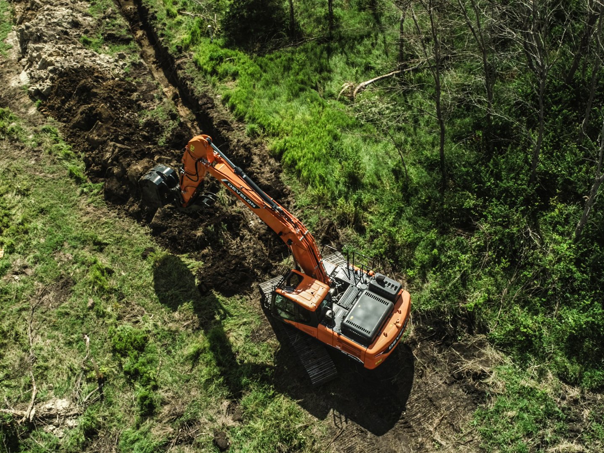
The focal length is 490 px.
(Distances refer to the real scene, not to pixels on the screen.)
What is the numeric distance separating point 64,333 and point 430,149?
1266 centimetres

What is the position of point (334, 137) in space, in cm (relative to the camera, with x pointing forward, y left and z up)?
(1747, -115, 313)

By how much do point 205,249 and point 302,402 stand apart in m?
5.40

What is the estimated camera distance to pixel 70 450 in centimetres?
1092

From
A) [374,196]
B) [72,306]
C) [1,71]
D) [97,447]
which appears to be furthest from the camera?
[1,71]

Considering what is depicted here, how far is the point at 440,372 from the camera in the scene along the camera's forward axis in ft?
39.9

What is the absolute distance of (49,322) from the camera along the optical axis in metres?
13.0

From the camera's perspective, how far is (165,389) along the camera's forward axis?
1183cm

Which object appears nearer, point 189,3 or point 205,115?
point 205,115

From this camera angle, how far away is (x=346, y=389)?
1183 cm

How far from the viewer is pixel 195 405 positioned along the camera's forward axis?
11.6 metres

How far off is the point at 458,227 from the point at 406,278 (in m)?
2.47

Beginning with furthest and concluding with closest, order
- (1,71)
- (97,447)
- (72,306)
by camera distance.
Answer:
(1,71)
(72,306)
(97,447)

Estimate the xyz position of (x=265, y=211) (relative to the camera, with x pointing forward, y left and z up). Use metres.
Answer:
(12.08, 0.90, 0.37)

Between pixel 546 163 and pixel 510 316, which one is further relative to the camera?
pixel 546 163

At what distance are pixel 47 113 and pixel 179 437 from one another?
44.2 feet

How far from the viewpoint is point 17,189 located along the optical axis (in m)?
15.9

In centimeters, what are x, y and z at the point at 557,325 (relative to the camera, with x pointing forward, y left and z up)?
(1243, -631, -245)

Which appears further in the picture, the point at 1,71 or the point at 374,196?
the point at 1,71

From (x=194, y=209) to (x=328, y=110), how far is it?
641 centimetres

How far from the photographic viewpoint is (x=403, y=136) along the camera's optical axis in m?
17.5

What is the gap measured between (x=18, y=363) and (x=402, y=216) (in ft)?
36.9

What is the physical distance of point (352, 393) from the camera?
38.6 feet
